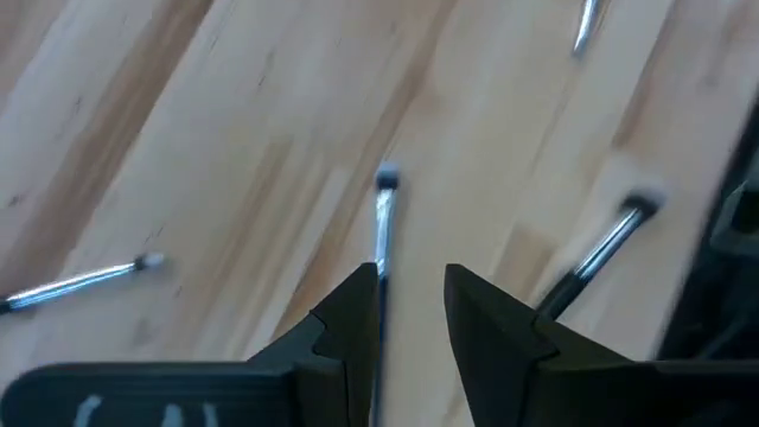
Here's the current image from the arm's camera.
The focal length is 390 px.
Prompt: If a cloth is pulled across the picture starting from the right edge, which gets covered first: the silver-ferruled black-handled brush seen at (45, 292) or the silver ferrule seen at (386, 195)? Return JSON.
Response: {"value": "the silver ferrule"}

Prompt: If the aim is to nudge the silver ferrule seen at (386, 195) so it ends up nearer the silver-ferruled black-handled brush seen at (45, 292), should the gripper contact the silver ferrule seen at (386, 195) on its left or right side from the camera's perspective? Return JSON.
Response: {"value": "right"}

